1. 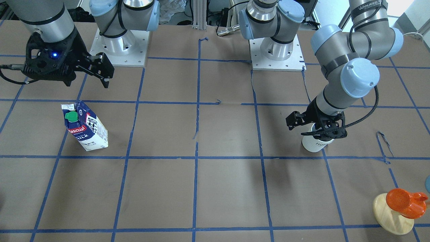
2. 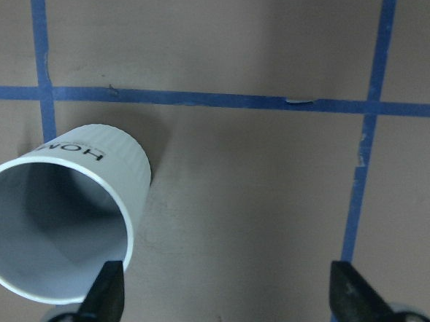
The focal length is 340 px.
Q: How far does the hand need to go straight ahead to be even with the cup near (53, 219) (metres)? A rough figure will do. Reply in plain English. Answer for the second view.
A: That'd be 0.08 meters.
